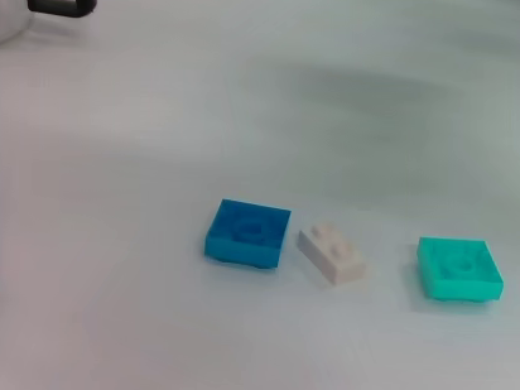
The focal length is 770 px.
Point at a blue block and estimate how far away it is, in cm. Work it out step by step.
Location: (246, 231)
Edge pixels: (209, 228), (282, 240)
Size in the image = sqrt((282 - 209)**2 + (240 - 228)**2) = 74 px
True size ~ 3.1 cm
Distance = focal length * true size / size in the image = 770 * 3.1 / 74 = 32.3 cm
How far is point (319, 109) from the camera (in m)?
0.470
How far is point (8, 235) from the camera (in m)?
0.317
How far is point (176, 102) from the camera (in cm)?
44.4
